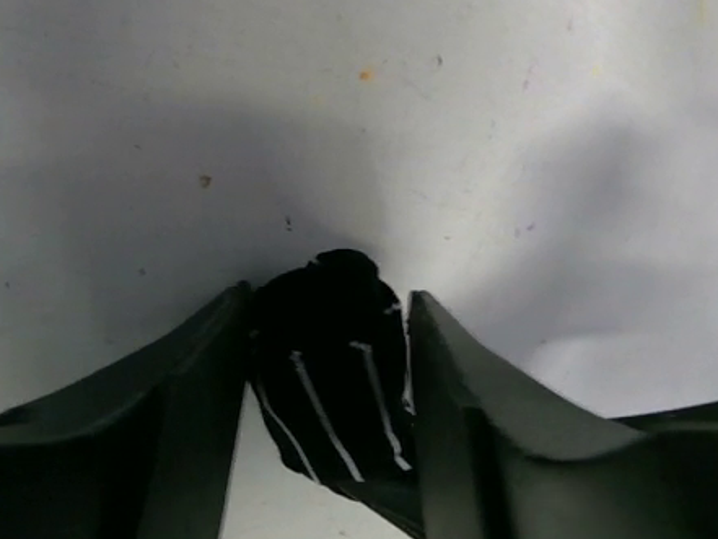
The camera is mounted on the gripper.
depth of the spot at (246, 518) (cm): 20.0
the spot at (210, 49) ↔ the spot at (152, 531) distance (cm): 8.3
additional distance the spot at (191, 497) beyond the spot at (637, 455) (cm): 5.9
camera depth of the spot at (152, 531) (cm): 7.6
